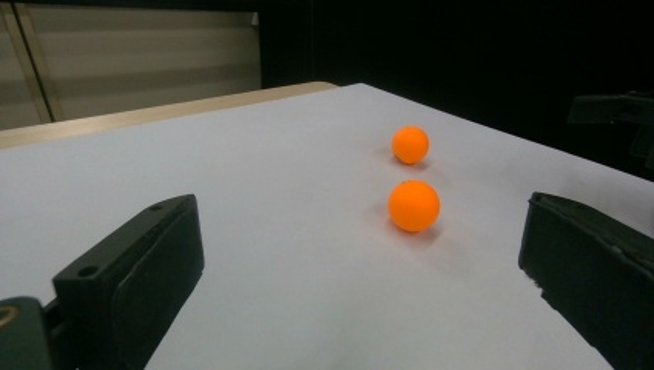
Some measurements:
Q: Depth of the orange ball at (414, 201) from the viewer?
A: I'd estimate 9.7 inches.
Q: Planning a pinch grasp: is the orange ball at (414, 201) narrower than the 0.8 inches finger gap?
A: Nope
